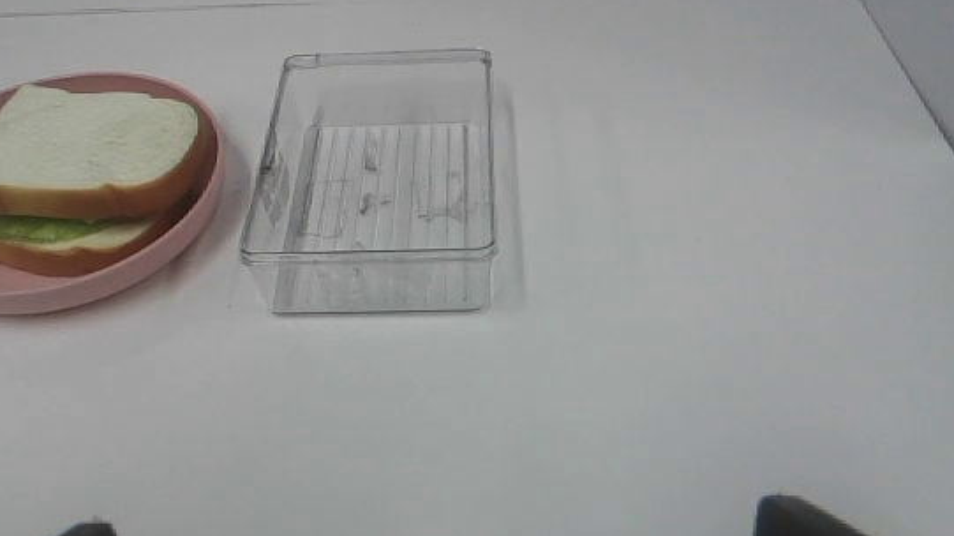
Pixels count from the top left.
the tray measured width	14.7 centimetres
sensor-to-tray distance	55.3 centimetres
the sandwich distance to camera	48.8 centimetres
